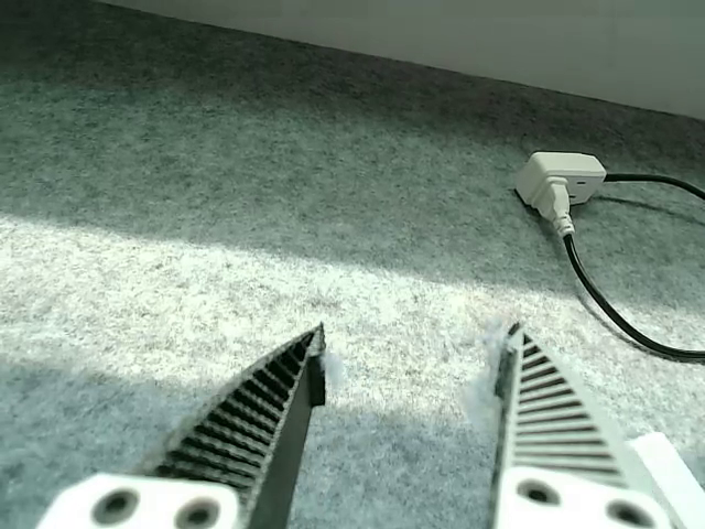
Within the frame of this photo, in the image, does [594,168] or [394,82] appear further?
[394,82]

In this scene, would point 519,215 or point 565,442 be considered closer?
point 565,442

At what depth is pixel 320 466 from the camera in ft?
0.61

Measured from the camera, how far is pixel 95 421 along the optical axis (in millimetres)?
183

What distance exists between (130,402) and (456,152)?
25.3 centimetres

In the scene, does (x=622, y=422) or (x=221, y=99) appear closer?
(x=622, y=422)

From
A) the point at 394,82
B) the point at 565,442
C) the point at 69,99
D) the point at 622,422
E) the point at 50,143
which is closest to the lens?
the point at 565,442

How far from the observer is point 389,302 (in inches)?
9.59

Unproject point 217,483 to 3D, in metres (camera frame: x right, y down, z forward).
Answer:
(-0.022, 0.035, 0.082)

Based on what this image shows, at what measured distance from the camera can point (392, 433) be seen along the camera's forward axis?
200 mm

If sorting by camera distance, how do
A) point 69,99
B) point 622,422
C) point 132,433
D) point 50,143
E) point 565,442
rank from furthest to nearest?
point 69,99 > point 50,143 > point 622,422 > point 132,433 > point 565,442

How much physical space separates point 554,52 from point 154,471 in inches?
17.11

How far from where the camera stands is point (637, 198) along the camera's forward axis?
0.34 m

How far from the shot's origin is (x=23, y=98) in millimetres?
295

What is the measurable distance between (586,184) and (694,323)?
9.9 centimetres

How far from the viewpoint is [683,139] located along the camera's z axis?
0.41m

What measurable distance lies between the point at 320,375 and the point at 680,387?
20.7 cm

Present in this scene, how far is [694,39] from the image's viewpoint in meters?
0.40

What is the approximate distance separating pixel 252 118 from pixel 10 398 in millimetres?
211

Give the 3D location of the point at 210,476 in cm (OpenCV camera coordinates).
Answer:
(-2.3, 3.5, 8.3)

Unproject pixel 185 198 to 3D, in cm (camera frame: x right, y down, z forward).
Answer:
(-8.9, -3.6, 26.5)

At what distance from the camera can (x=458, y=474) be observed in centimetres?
19.4

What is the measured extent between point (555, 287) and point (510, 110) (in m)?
0.18
